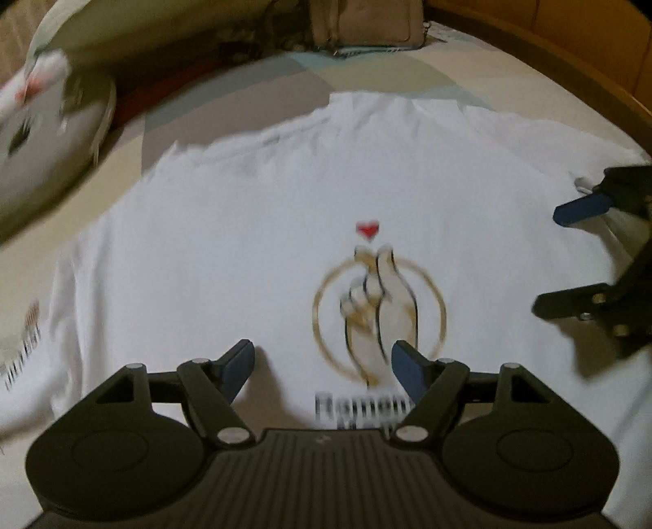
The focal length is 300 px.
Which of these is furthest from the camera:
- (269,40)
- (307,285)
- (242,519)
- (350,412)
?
(269,40)

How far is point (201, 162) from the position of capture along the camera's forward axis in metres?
0.249

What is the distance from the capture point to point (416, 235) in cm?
19.5

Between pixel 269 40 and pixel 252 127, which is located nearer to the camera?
pixel 252 127

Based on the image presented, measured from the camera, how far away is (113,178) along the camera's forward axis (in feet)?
0.881

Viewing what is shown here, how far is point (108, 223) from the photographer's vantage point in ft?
0.749

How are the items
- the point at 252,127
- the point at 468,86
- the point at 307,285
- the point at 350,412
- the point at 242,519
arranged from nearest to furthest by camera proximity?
the point at 242,519
the point at 350,412
the point at 307,285
the point at 252,127
the point at 468,86

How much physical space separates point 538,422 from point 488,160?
25.0 cm

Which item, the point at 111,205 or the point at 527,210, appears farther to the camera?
the point at 111,205

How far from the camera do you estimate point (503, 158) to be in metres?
0.237

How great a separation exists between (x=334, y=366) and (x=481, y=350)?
0.084m

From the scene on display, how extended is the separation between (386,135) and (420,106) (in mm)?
80

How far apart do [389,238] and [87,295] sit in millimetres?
236

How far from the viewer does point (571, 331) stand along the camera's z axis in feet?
0.493

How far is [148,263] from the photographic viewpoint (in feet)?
0.656

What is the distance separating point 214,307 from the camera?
0.179 metres

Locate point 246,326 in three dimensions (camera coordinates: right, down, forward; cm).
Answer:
(-4.6, 3.1, 17.1)

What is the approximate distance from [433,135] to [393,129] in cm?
3.9

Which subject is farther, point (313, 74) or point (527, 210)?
point (313, 74)

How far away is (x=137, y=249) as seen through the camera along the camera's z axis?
20.8 centimetres

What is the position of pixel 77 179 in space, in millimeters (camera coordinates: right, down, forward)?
(-320, -122, 282)

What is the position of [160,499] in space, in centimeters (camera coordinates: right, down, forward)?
(-2.9, 4.0, 3.7)

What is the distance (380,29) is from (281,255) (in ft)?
1.536
